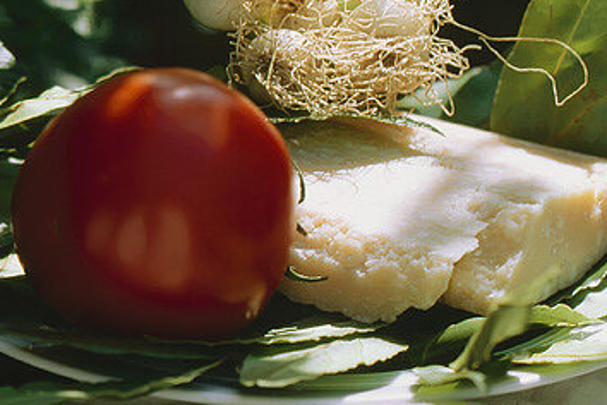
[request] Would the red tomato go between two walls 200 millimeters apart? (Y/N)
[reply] Y
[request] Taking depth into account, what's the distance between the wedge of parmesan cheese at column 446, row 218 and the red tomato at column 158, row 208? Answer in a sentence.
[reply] My estimate is 93 millimeters.
